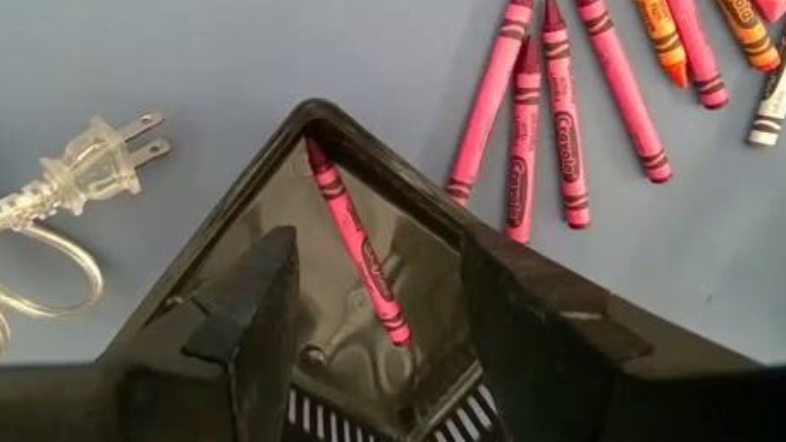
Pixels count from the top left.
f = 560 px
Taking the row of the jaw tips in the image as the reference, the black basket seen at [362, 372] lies below it.
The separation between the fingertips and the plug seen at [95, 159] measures 11 cm.
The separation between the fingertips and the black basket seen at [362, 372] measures 14 cm.
